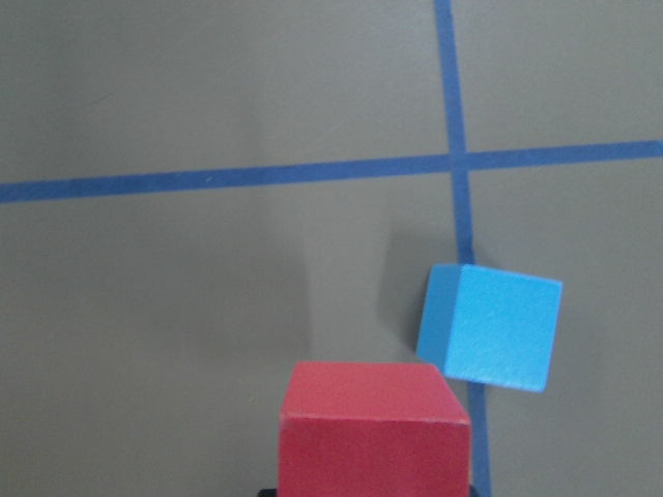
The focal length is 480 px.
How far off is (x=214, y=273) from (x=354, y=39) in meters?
0.150

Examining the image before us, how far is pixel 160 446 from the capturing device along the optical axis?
0.827 ft

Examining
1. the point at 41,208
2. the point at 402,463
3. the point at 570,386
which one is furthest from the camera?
the point at 570,386

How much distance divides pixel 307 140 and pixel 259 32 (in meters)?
0.064

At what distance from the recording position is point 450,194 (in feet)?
0.882

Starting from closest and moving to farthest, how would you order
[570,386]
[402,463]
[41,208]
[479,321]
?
[402,463] → [479,321] → [41,208] → [570,386]

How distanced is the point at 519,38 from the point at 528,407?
0.209 m

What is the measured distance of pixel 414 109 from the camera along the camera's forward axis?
26.9 cm

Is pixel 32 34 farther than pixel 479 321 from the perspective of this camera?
Yes

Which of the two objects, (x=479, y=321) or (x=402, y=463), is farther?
(x=479, y=321)

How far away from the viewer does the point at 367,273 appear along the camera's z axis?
264 mm

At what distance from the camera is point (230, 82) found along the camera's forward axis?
0.261m

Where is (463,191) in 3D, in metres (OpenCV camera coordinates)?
(0.074, -0.033, 0.270)

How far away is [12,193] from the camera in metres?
0.250

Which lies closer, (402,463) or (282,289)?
(402,463)

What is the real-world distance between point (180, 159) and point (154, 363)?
0.109 m

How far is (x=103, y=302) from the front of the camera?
0.252 m

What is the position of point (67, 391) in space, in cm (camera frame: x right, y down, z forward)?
(-13.7, 7.3, 24.9)

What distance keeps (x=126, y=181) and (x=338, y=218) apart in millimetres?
114

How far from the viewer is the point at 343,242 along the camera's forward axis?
0.864ft

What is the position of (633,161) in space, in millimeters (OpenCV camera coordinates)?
(175, -52, 279)

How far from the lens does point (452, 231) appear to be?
0.881 ft

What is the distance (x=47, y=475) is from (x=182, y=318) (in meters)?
0.106
